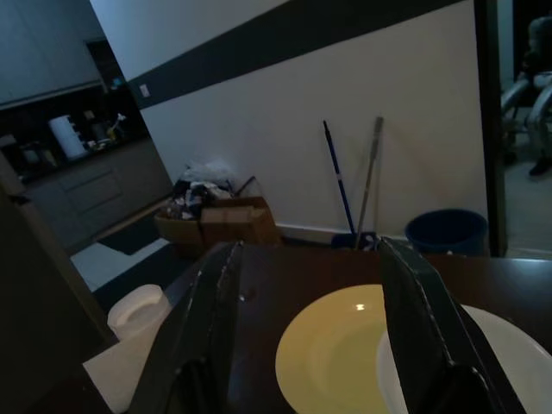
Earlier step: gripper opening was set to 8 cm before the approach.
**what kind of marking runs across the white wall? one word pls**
Stripe

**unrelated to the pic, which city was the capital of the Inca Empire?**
Cusco was the capital of the Inca Empire.

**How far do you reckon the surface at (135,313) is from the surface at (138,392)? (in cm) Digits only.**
43.7

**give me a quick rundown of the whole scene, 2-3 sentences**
Two dark gripper fingers reach over a dark table holding a yellow plate, a white plate and a white paper roll. Behind it, two long-handled cleaning tools lean on a wall near a blue bucket and some cardboard boxes. A dim kitchen area is off to the left.

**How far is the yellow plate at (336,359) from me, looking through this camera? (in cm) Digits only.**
41.9

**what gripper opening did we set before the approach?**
8 cm

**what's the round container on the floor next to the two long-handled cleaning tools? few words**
a blue bucket

